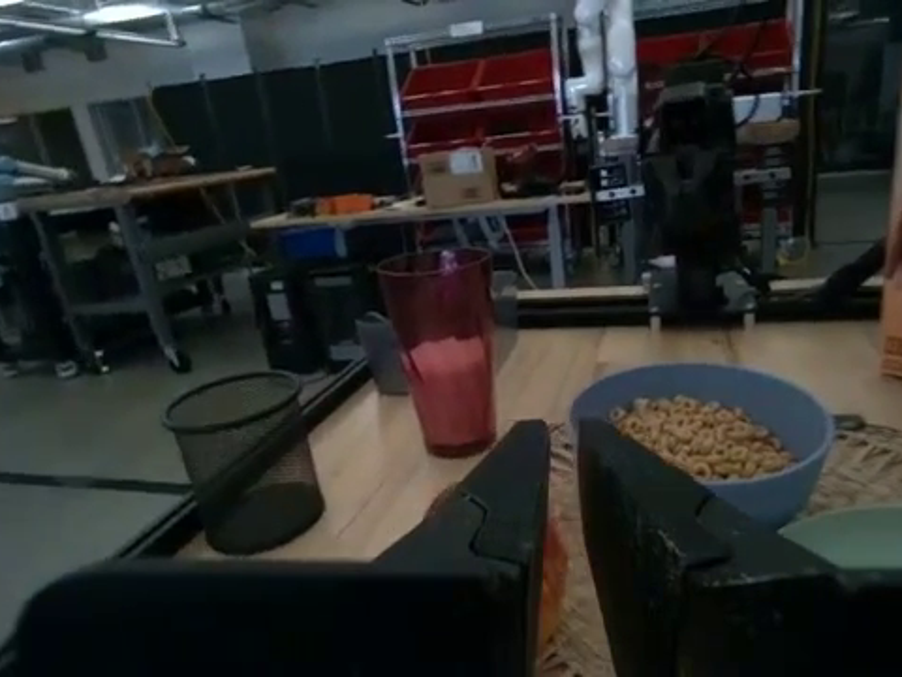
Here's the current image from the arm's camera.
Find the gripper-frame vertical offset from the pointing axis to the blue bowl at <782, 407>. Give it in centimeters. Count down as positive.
11.4
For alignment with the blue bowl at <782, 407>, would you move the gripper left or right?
right
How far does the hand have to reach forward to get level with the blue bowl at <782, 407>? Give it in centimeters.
25.4
